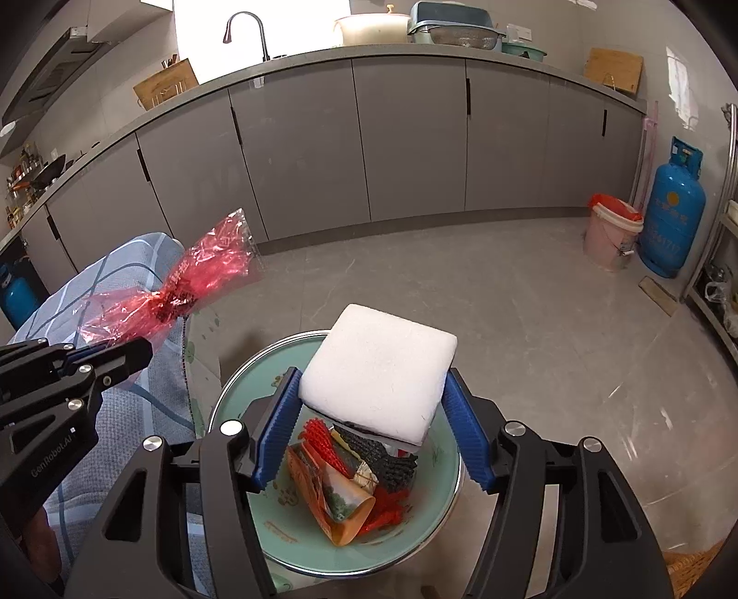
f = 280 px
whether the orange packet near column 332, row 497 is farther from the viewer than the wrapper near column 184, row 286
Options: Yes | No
Yes
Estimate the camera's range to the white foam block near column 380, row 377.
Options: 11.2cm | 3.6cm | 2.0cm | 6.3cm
11.2cm
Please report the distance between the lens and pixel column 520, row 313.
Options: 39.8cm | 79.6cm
79.6cm
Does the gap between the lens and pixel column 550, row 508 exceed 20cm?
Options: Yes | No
Yes
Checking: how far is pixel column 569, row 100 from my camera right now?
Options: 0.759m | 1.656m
0.759m
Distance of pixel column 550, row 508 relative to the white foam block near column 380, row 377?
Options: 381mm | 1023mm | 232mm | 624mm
624mm
